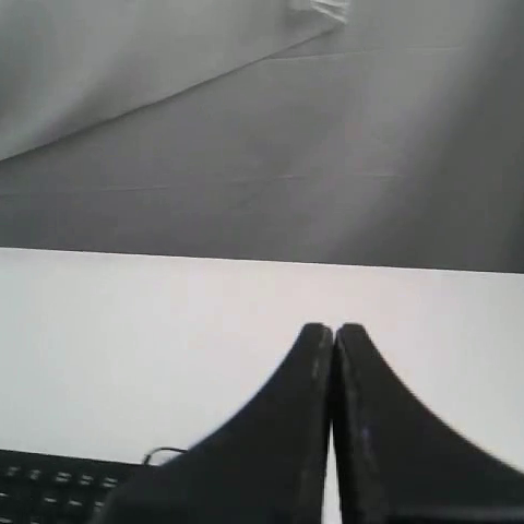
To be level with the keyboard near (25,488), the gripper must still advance 220 mm.
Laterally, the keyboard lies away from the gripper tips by 226 mm to the left.
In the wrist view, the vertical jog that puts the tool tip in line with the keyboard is 245 mm down.
